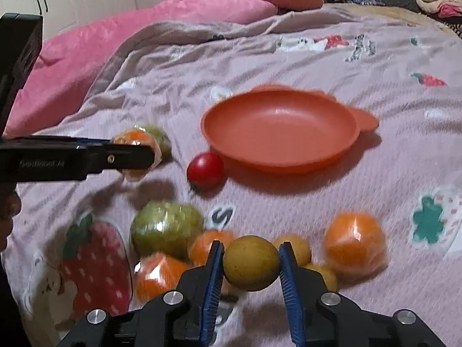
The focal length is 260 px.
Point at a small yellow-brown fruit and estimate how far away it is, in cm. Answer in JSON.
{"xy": [250, 259], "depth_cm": 10.3}
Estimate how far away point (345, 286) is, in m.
0.134
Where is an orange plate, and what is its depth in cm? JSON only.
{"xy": [275, 129], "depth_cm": 25.5}
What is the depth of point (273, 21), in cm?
54.6
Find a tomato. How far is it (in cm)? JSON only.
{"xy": [206, 172], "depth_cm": 20.5}
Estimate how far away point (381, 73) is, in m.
0.321
